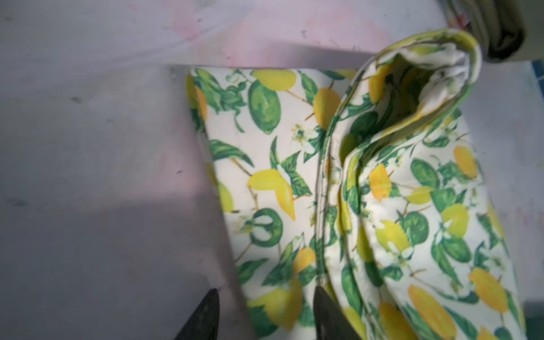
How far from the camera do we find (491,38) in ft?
0.732

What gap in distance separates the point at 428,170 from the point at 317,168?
0.326 ft

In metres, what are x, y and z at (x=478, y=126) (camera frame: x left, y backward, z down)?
(-0.275, -0.246, -0.069)

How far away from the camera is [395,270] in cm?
12.6

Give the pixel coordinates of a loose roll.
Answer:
(412,97)

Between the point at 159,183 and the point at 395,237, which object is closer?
the point at 159,183

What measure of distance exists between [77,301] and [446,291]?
213 mm

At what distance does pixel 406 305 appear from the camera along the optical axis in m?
0.112

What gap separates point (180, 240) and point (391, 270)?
13.2 cm

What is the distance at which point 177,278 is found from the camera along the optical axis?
0.311ft

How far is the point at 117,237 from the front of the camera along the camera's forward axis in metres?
0.088

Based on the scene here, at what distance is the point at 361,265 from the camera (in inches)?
4.79

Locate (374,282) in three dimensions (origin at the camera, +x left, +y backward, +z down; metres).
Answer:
(-0.069, -0.119, 0.058)

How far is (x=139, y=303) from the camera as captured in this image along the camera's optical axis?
8.7cm

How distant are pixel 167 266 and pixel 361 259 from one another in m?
0.114

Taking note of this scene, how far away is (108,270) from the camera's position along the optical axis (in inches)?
3.35

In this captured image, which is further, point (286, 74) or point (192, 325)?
point (286, 74)

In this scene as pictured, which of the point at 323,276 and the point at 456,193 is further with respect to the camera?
the point at 456,193
